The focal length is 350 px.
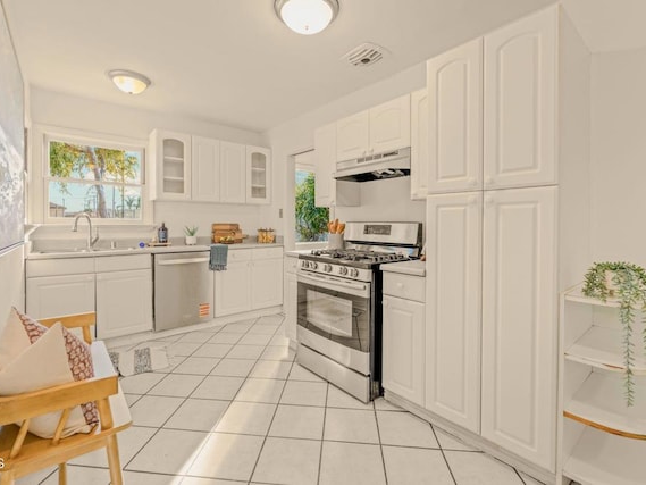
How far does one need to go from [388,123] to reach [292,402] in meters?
2.17

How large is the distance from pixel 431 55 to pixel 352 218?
1.58m

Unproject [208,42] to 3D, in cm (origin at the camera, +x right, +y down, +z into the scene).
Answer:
(-87, -152, 261)

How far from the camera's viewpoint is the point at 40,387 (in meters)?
1.09

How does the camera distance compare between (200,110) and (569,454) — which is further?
(200,110)

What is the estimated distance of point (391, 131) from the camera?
8.78 feet

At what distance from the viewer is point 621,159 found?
1.84 metres

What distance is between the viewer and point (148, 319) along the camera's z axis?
3.56 m

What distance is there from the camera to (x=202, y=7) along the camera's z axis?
7.21 feet

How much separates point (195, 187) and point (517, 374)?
3831mm

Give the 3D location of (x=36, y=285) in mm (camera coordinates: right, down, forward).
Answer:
(-2459, 371, 2943)

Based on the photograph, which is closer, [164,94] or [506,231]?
[506,231]

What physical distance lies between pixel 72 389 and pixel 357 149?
2504mm

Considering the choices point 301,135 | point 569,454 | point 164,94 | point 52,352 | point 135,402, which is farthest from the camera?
point 301,135

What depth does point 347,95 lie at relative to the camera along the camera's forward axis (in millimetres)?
3652

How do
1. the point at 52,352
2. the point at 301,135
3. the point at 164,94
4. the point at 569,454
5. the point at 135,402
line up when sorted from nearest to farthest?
1. the point at 52,352
2. the point at 569,454
3. the point at 135,402
4. the point at 164,94
5. the point at 301,135

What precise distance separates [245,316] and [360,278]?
245cm

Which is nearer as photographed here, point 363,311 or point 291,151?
point 363,311

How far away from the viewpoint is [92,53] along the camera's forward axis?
279 centimetres

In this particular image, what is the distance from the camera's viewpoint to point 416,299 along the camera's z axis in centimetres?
214

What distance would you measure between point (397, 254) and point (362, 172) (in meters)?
0.75

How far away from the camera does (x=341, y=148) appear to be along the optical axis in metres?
3.11

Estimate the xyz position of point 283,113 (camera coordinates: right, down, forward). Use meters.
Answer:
(-0.49, -1.60, 4.26)
